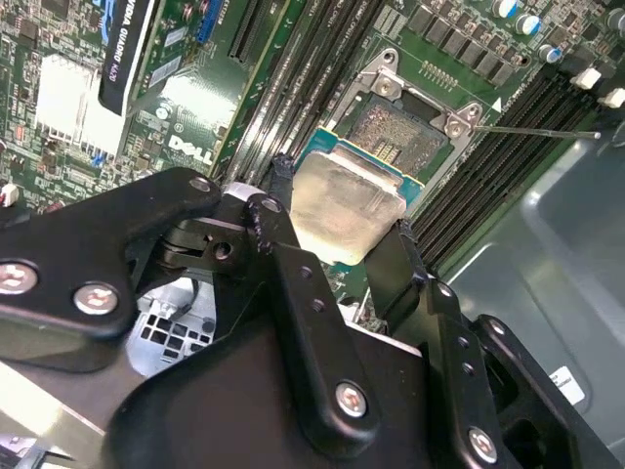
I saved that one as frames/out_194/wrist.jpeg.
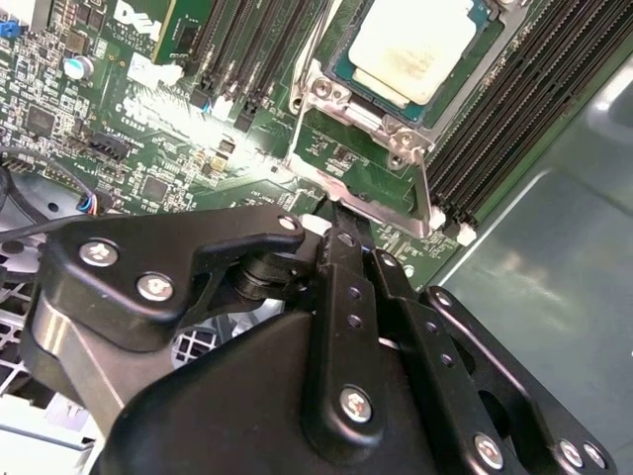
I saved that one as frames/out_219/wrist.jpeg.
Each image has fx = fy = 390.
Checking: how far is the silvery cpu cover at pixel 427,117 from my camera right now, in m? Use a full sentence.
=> The silvery cpu cover at pixel 427,117 appears at a camera distance of 0.184 m.
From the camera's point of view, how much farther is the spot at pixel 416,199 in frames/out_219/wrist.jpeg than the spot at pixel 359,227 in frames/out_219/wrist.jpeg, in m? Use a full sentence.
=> The depth gap between the spot at pixel 359,227 in frames/out_219/wrist.jpeg and the farther spot at pixel 416,199 in frames/out_219/wrist.jpeg is 0.053 m.
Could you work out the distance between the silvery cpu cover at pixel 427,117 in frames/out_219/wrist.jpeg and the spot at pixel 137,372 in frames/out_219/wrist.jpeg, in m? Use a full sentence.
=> The 3D distance between the silvery cpu cover at pixel 427,117 in frames/out_219/wrist.jpeg and the spot at pixel 137,372 in frames/out_219/wrist.jpeg comes to 0.165 m.
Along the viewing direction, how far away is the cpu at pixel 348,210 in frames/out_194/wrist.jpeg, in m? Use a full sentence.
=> The camera is separated from the cpu at pixel 348,210 in frames/out_194/wrist.jpeg by 0.144 m.
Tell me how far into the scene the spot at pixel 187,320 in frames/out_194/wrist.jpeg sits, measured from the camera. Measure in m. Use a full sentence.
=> The image puts the spot at pixel 187,320 in frames/out_194/wrist.jpeg at a depth of 0.323 m.
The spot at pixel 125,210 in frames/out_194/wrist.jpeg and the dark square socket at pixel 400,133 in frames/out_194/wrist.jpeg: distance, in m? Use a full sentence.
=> Measured point to point, the spot at pixel 125,210 in frames/out_194/wrist.jpeg and the dark square socket at pixel 400,133 in frames/out_194/wrist.jpeg are 0.168 m apart.
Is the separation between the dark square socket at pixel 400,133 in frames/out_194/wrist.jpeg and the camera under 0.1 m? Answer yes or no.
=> no
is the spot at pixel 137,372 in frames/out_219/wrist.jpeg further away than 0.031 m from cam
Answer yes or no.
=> yes
